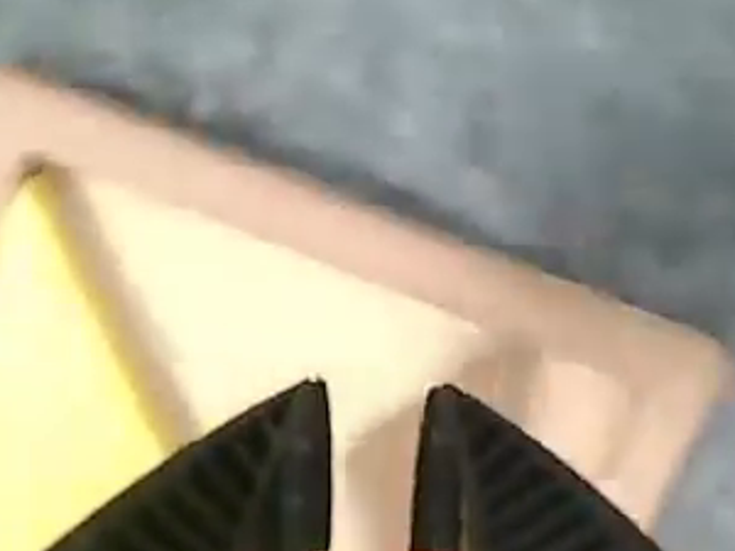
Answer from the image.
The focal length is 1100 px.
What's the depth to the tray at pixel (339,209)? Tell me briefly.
16.6 cm, roughly.

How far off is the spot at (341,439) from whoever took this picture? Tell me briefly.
18.1 cm.

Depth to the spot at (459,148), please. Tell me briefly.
Maybe 17.1 cm.

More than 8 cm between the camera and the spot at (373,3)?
Yes

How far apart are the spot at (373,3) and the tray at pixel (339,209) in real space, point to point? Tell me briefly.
approx 3.2 cm

